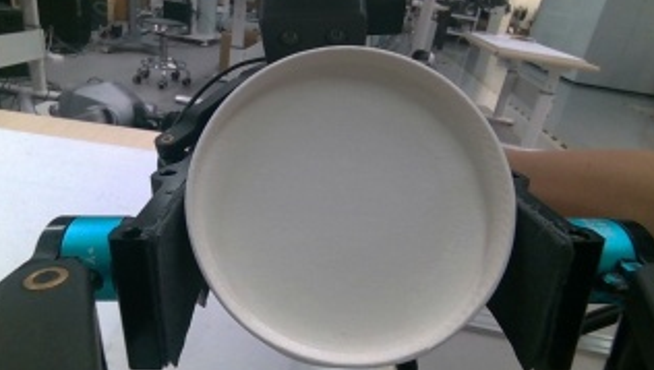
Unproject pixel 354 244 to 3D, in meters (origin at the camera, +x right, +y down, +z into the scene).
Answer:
(0.005, 0.010, 0.076)

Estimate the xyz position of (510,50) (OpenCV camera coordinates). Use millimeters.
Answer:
(1139, -842, 2895)

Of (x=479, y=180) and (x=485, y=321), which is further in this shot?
(x=485, y=321)

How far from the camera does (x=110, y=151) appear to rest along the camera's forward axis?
508mm

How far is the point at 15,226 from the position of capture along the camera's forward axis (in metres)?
0.35

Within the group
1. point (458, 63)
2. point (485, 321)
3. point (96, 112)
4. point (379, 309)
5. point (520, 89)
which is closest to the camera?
point (379, 309)

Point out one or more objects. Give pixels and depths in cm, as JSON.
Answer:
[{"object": "cup", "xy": [350, 205], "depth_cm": 7.7}]

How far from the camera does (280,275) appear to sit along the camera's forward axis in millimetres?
74

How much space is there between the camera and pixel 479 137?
7.6cm

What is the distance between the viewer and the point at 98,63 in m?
3.16

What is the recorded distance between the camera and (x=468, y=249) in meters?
0.08

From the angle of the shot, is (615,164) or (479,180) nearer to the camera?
(479,180)

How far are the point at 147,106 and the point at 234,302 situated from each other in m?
2.10

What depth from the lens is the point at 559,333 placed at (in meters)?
0.07

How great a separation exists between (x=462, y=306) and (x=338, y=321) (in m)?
0.02

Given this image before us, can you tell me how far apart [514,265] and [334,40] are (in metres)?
0.12

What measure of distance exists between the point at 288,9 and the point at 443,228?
0.12 metres

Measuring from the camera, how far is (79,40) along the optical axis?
10.615 ft
